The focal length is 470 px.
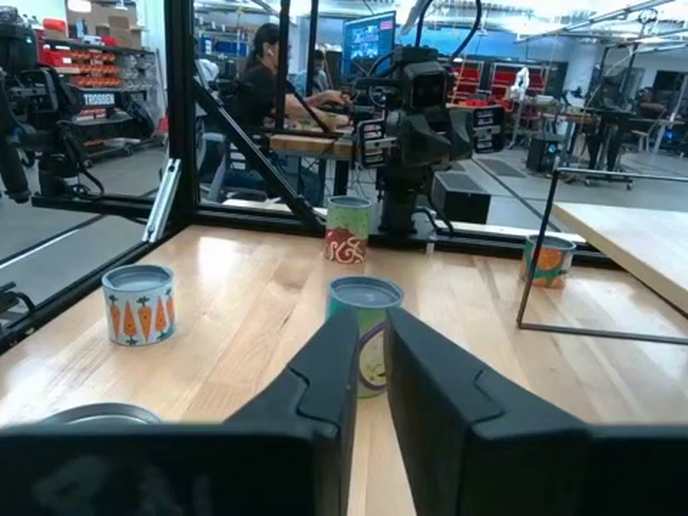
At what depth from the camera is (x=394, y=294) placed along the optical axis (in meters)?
0.389

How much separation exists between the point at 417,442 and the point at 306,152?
1.933m

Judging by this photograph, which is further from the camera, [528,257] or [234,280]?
[528,257]

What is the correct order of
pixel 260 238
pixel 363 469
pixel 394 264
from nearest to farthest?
1. pixel 363 469
2. pixel 394 264
3. pixel 260 238

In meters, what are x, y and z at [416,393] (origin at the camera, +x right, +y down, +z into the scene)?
(0.013, 0.024, 0.083)

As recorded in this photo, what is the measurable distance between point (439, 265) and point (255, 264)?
268 mm

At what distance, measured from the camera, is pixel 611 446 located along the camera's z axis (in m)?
0.036

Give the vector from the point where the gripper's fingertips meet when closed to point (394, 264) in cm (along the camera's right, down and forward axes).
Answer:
(6.7, -0.9, 57.4)

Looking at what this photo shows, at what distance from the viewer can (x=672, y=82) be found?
415.5 cm

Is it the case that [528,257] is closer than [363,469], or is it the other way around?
[363,469]

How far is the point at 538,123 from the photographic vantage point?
4.444 m

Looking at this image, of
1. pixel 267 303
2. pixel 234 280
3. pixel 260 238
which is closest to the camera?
pixel 267 303

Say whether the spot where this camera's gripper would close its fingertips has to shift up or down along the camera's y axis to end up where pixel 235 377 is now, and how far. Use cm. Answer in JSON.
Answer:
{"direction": "down", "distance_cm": 8.5}

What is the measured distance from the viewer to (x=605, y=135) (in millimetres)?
4279

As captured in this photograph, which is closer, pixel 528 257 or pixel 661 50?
pixel 528 257

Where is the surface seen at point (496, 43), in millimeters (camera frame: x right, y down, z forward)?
(1379, -1940, 4201)

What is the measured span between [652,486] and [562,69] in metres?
4.890

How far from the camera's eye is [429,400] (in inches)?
2.99

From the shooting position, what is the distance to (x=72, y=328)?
444 millimetres

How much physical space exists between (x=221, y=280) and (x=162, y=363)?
0.607 feet

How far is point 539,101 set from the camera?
428.6 centimetres

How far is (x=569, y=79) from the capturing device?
4215 millimetres

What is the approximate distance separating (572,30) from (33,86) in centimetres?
450.2

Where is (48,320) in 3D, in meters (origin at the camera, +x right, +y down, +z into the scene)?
(-0.303, 0.064, 0.462)

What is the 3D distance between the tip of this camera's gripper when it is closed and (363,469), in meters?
0.241

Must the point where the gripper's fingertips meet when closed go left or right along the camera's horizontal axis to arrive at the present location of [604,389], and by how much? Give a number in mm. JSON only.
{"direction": "right", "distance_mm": 231}

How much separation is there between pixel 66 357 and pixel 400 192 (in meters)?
0.515
